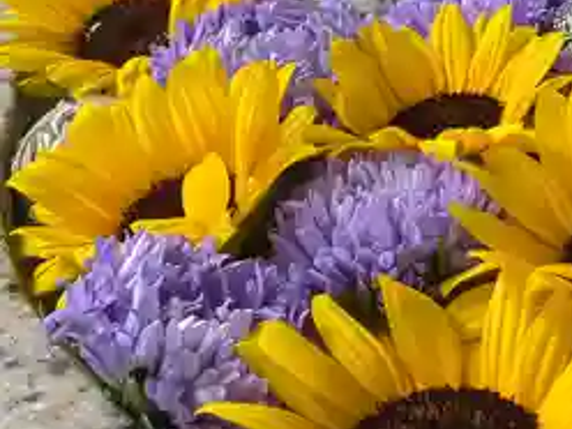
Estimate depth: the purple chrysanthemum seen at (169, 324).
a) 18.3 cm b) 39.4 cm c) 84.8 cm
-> c
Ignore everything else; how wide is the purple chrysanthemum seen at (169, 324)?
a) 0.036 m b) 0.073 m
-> b
